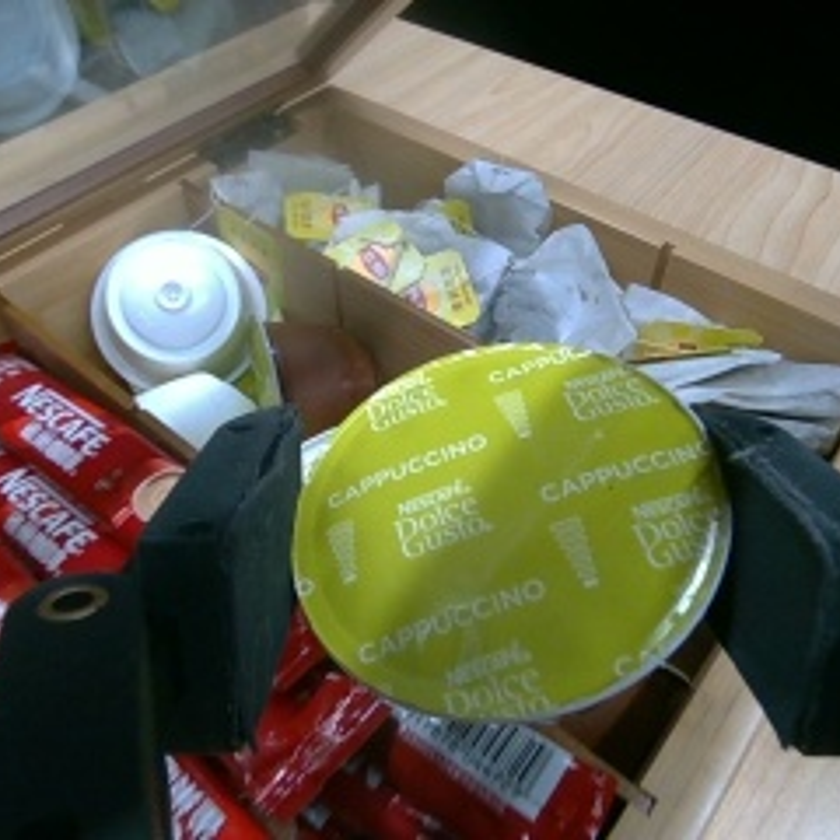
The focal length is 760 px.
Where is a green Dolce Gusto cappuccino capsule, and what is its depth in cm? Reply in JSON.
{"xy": [512, 533], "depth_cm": 7.8}
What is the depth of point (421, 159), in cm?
26.6
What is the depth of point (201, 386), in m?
0.211
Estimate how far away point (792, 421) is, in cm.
19.0
